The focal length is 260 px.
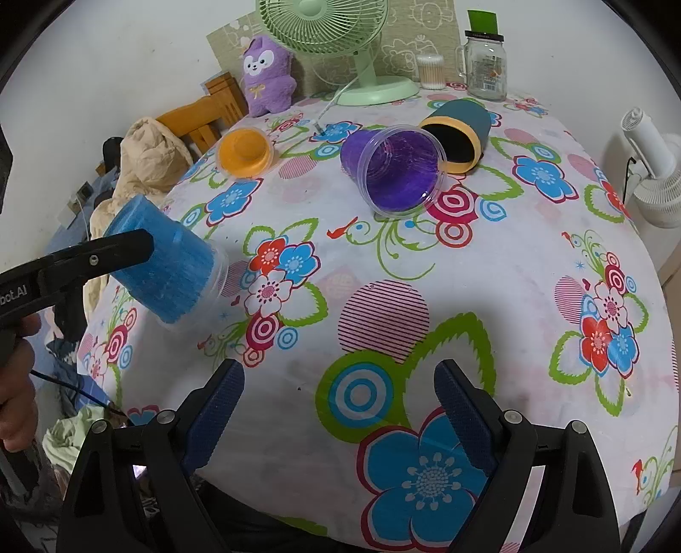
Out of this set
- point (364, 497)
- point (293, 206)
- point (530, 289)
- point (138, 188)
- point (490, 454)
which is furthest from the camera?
point (138, 188)

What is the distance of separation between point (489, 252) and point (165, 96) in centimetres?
95.7

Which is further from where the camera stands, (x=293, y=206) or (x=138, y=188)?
(x=138, y=188)

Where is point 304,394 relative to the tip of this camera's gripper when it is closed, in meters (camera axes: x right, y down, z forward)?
(-0.022, 0.026, 0.020)

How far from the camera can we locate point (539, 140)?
23.1cm

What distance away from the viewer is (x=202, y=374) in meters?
0.174

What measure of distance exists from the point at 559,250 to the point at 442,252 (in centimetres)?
10.3

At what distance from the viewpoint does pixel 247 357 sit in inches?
6.80

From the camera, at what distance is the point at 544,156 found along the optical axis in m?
0.212

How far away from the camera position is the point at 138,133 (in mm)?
527

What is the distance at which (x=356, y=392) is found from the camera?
5.62 inches

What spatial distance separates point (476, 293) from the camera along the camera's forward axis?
15.5 centimetres

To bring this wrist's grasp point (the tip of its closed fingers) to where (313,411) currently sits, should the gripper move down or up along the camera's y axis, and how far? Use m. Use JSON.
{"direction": "down", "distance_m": 0.034}

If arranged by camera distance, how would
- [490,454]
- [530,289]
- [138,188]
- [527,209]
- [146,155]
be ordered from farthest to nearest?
1. [138,188]
2. [146,155]
3. [527,209]
4. [530,289]
5. [490,454]

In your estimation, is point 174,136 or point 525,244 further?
point 174,136

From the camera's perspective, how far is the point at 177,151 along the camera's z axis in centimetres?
64.7

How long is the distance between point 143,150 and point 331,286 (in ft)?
2.514

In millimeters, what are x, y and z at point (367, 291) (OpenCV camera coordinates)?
(20, 0, 177)

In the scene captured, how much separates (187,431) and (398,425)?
10.6cm

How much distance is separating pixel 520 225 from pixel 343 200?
161 millimetres

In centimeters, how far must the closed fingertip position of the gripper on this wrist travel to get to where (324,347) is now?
3.5

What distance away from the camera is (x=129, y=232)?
0.102 meters

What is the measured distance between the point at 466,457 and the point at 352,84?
604 millimetres

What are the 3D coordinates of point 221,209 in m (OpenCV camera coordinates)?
(-0.144, -0.101, 0.292)

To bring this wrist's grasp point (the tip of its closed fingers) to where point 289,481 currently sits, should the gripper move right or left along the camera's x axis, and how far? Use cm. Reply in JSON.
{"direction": "left", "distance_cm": 2.9}

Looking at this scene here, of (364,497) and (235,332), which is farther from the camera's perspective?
(235,332)

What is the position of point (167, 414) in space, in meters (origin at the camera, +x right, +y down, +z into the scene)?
(-0.057, 0.041, 0.066)
